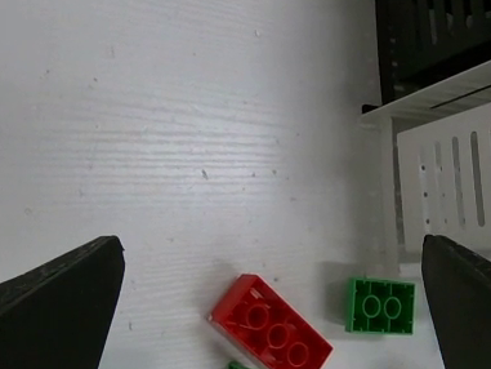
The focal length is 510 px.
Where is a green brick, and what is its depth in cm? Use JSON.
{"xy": [380, 303], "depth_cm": 30.5}
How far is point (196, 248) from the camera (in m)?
0.273
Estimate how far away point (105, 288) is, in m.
0.139
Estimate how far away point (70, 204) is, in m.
0.244
